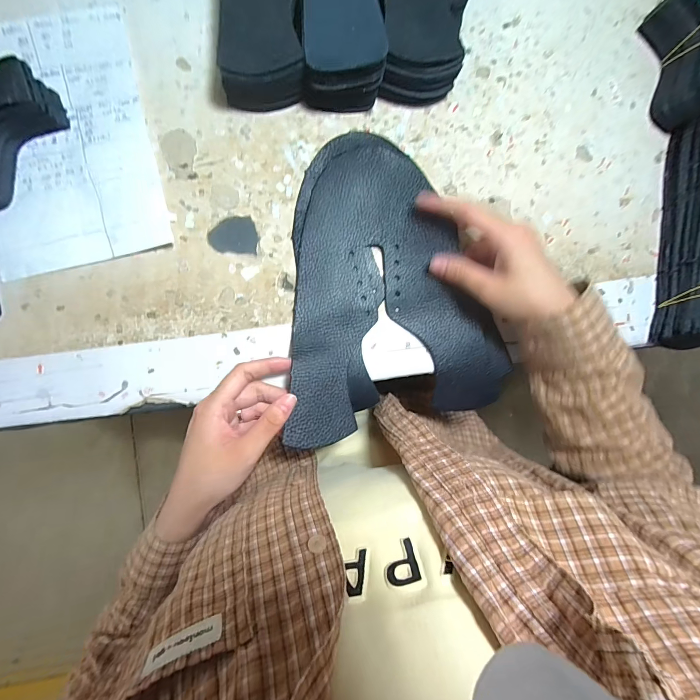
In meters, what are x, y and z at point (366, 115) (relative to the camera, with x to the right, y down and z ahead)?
(0.016, -0.219, 0.338)

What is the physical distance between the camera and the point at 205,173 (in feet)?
1.05

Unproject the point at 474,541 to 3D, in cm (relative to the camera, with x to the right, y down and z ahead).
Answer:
(6.4, 9.9, 18.6)

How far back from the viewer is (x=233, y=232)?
0.33 m

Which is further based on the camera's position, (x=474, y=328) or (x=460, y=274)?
(x=474, y=328)

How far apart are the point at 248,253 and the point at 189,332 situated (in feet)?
0.29

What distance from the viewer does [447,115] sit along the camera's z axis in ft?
1.13

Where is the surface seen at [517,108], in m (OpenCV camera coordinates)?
(0.162, -0.233, 0.350)

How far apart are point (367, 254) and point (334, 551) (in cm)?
24.1

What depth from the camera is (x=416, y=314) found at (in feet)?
1.10

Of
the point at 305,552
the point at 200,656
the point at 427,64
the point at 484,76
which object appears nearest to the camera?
the point at 200,656

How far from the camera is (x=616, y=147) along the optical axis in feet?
1.17

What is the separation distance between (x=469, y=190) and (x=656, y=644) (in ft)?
1.11

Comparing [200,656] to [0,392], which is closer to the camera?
[200,656]

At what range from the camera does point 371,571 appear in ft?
0.65

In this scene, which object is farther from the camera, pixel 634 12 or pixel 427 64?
pixel 634 12

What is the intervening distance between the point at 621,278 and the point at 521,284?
161 millimetres

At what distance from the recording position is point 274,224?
0.33m

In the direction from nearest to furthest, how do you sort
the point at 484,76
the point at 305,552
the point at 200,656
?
1. the point at 200,656
2. the point at 305,552
3. the point at 484,76

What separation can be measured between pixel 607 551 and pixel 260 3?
0.44 metres

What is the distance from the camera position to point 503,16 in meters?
0.35

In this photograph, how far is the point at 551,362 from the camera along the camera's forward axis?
299 millimetres

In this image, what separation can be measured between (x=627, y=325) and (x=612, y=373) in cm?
11.0
